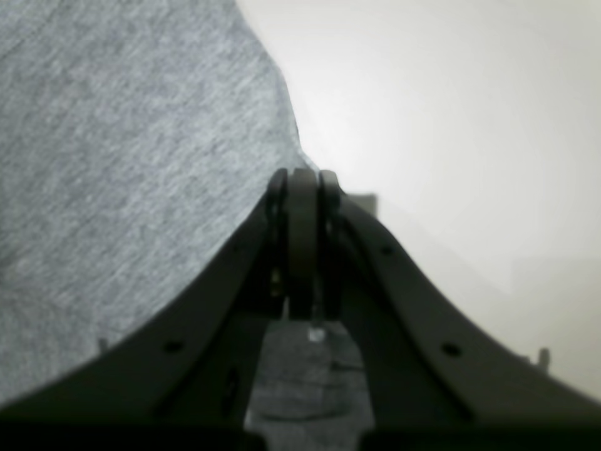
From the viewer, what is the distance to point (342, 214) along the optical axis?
0.094 m

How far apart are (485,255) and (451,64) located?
0.243ft

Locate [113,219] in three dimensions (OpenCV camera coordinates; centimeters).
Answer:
(-7.4, -0.2, 13.8)

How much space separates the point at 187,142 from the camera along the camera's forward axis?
133mm

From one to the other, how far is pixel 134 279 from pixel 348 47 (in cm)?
12.2

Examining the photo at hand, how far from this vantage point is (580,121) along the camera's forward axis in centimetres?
12.4

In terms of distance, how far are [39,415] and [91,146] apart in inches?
4.60

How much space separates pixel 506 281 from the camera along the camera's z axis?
13.4 cm

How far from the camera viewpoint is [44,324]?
0.478 feet

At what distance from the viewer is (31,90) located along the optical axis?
132 millimetres

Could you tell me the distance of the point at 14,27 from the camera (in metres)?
0.129

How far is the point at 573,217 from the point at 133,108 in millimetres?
175

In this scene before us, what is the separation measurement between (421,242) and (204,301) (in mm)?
94

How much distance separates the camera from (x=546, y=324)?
136 millimetres

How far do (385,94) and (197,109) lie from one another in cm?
7.1

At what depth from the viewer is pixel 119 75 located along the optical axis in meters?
0.130

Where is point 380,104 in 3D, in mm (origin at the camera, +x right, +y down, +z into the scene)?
(30, -45, 127)

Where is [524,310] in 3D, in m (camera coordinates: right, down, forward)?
(0.091, 0.034, 0.136)
